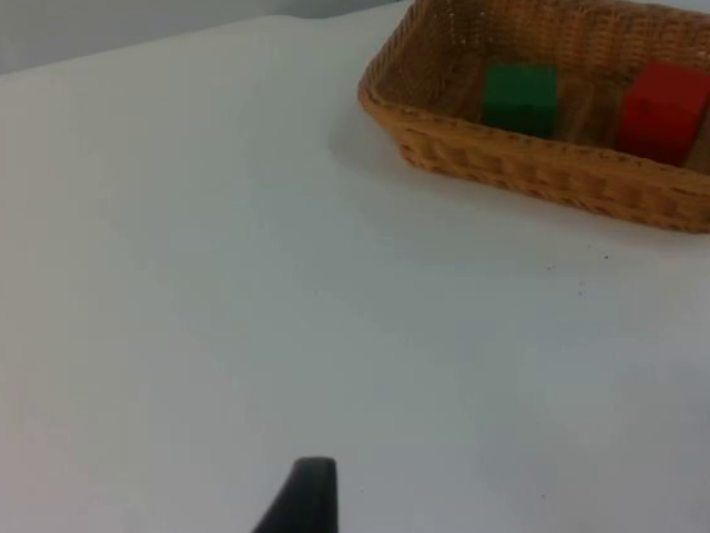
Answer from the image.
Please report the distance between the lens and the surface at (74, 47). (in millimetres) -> about 710 mm
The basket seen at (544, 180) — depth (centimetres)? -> about 54 cm
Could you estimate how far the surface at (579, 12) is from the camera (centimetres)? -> about 62 cm
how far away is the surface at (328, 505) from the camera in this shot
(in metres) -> about 0.10 m
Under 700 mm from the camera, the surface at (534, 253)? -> yes
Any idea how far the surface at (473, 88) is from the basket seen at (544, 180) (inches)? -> about 5 in
